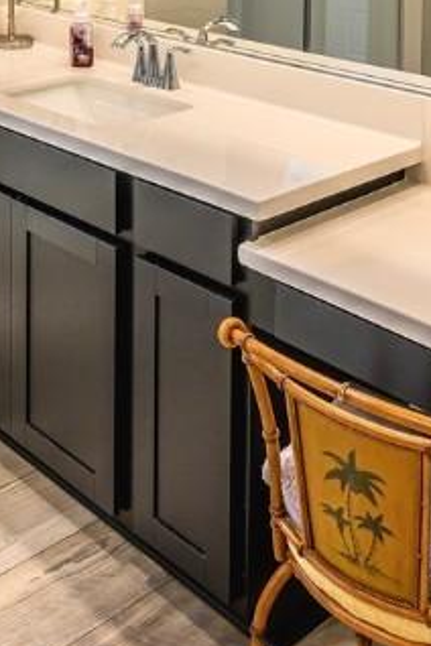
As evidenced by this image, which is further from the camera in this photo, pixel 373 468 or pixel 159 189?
pixel 159 189

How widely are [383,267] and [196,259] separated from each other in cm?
38

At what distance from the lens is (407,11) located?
217cm

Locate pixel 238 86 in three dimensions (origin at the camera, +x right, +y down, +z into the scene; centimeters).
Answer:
(5, -55, 256)

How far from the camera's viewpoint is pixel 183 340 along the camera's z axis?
2072mm

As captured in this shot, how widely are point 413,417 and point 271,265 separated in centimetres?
50

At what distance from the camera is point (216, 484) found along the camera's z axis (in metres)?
2.07

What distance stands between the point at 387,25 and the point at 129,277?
0.73 m

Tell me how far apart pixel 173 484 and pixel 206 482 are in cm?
11

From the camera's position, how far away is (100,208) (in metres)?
2.20

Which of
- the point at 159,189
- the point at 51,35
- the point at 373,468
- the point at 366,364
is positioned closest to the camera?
the point at 373,468

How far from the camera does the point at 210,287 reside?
1.99 m

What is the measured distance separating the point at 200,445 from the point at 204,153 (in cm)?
54

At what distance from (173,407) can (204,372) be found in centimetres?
13

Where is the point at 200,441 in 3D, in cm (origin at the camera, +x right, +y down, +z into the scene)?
(-3, 21, 209)

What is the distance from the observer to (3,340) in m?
2.61

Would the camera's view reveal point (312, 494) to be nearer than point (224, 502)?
Yes

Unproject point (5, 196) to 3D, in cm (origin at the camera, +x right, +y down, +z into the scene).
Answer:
(-47, -28, 249)

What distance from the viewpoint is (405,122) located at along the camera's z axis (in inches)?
86.8

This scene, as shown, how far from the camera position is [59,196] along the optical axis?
232 cm

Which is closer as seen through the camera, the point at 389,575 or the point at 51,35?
the point at 389,575

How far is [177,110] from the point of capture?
2516 mm

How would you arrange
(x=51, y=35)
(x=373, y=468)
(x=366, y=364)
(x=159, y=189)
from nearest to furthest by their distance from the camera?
(x=373, y=468) → (x=366, y=364) → (x=159, y=189) → (x=51, y=35)
